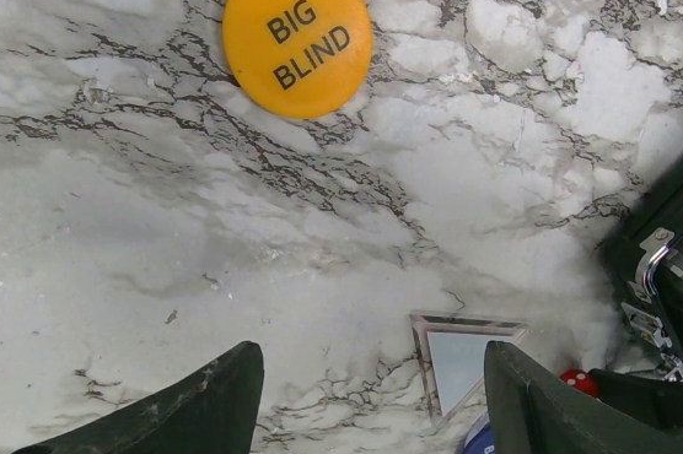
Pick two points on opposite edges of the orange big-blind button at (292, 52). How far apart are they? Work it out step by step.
Physical size ≈ 4.8 cm
Opposite edges: (225, 52), (372, 52)
Apparent size = 372 − 225 = 147 px
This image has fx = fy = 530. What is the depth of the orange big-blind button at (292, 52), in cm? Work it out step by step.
Depth = focal length × physical size / apparent size = 530 × 4.8 / 147 = 17.3 cm
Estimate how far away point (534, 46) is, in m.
0.211
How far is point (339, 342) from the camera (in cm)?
23.0
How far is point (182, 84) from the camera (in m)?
0.162
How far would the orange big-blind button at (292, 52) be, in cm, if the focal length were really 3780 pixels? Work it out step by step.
Depth = focal length × physical size / apparent size = 3780 × 4.8 / 147 = 123.4 cm
